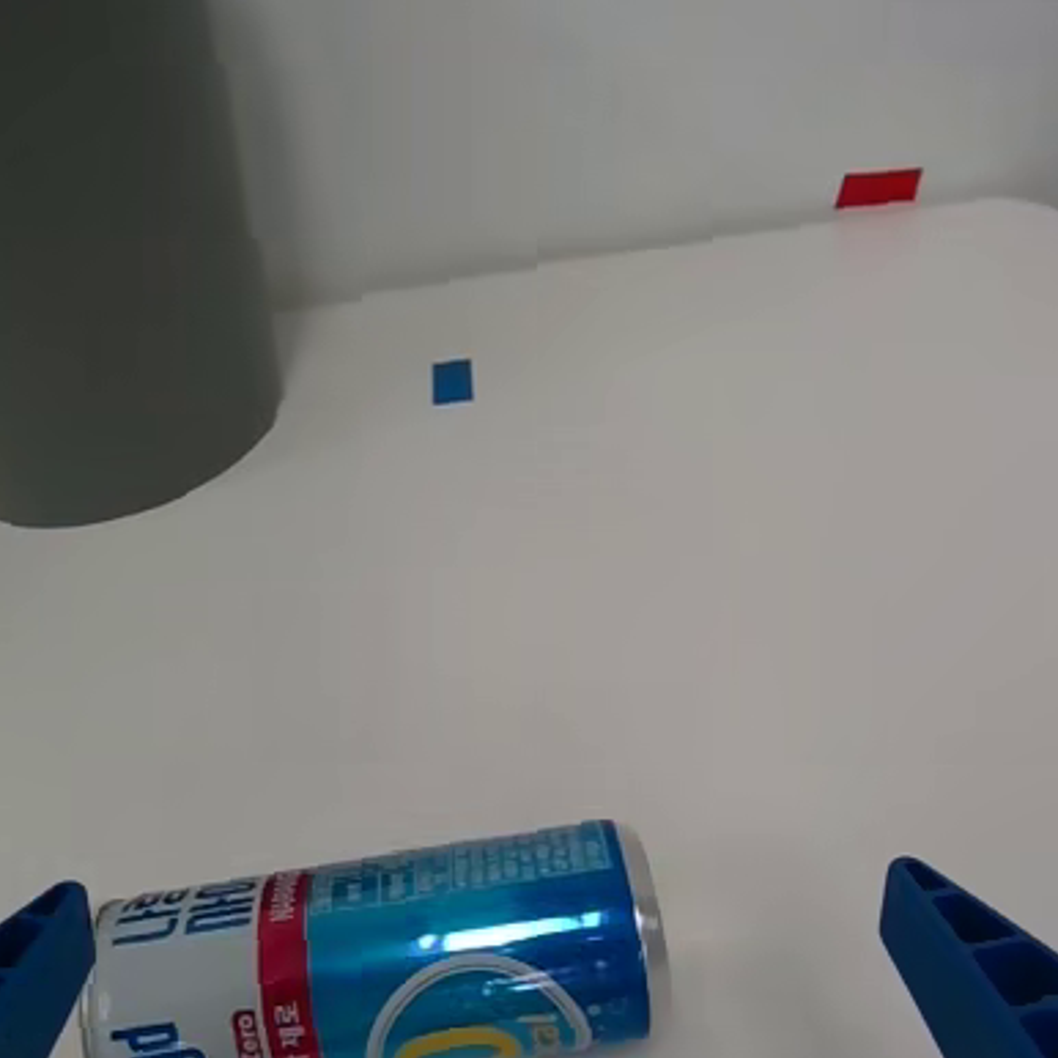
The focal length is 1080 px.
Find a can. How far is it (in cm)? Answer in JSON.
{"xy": [371, 1004], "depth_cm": 24.0}
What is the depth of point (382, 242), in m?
0.576
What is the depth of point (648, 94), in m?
0.535
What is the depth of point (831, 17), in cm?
51.7
